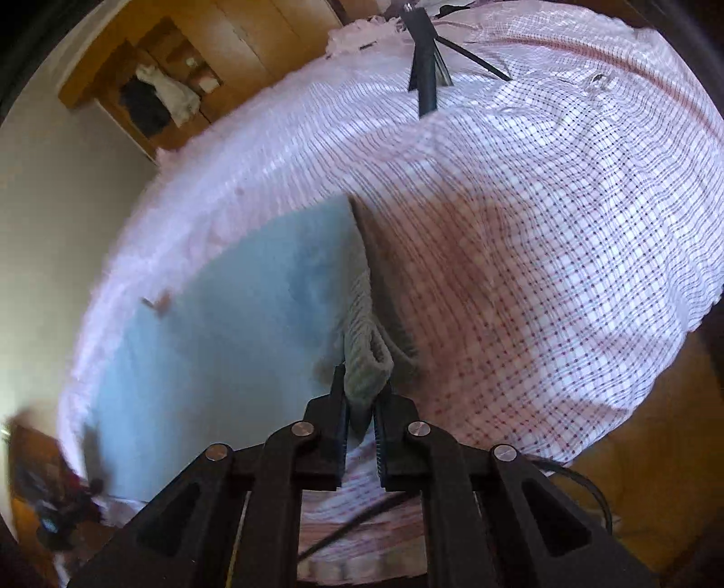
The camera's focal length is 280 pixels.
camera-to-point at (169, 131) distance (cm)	221.8
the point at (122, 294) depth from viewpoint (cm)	42.5
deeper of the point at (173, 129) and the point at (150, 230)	point at (173, 129)
